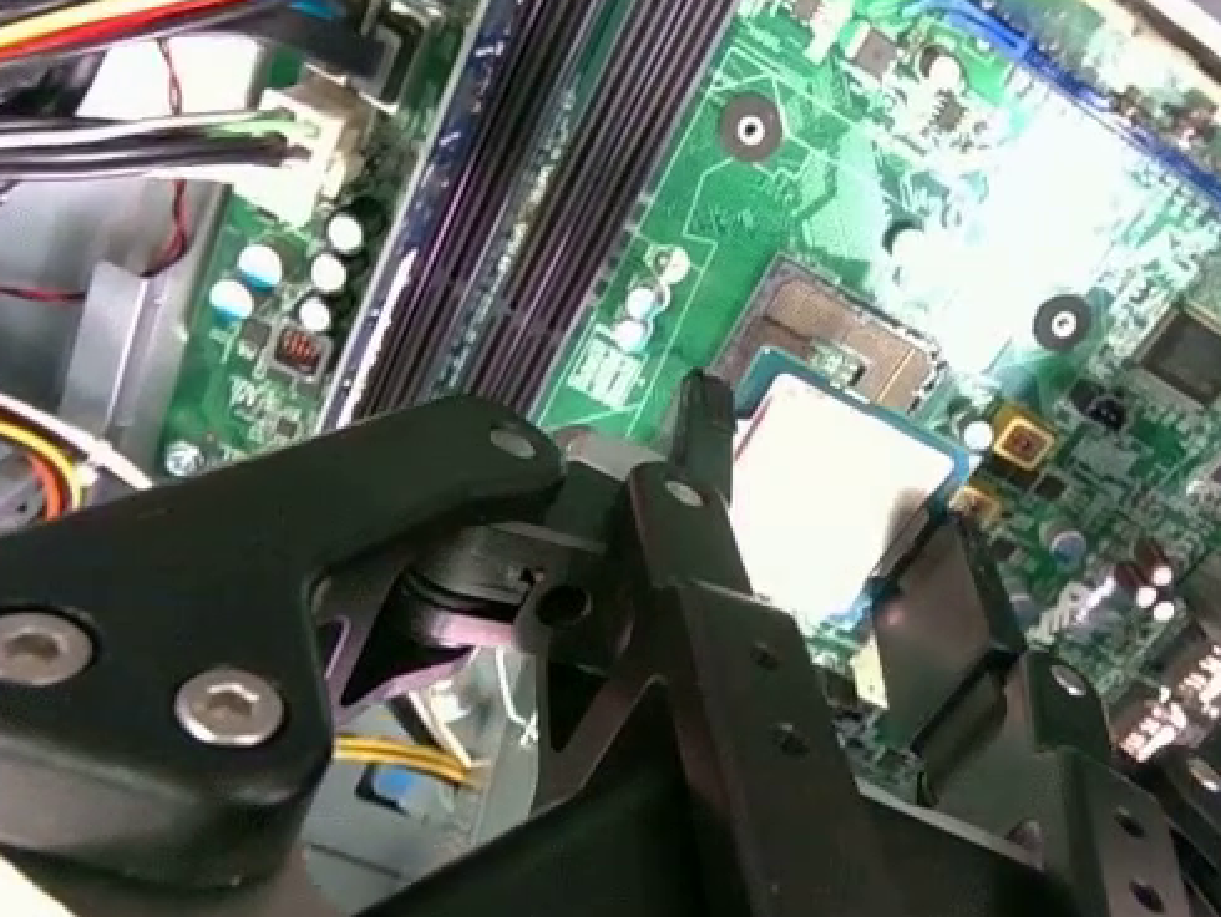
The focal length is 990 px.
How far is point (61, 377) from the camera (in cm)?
21.6
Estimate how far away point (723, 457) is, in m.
0.129
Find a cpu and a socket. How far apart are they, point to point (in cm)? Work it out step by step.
Cpu: pixel (811, 469), depth ≈ 14.8 cm
Socket: pixel (845, 342), depth ≈ 20.3 cm
Offset across the image ≈ 3.3 cm
Depth offset = 20.3 - 14.8 = 5.5 cm
Total distance = √(offset across the image² + depth offset²) = √(3.3² + 5.5²) = 6.4 cm
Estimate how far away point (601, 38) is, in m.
0.172
